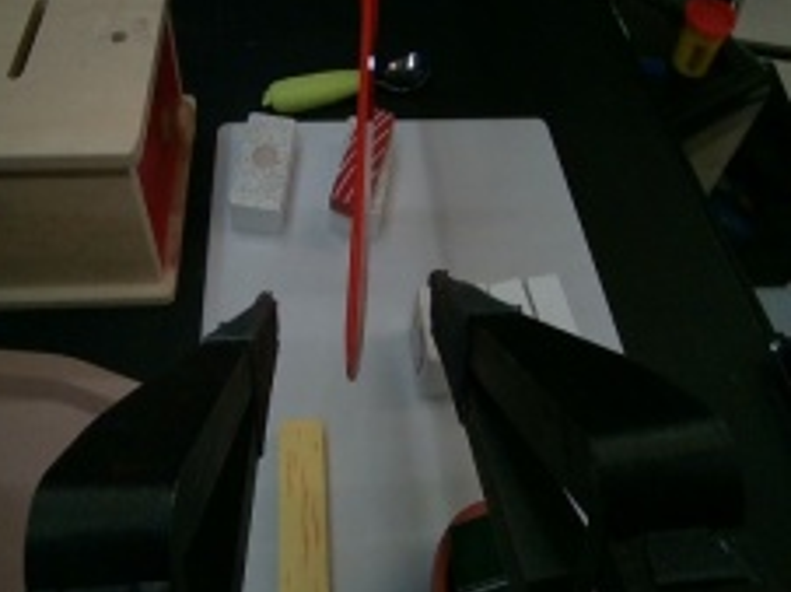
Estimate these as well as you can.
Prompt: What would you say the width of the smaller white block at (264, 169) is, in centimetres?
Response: 3.7 centimetres

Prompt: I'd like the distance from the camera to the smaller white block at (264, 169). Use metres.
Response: 0.388 metres

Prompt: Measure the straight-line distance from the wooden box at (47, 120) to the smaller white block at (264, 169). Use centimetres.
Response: 14.3 centimetres

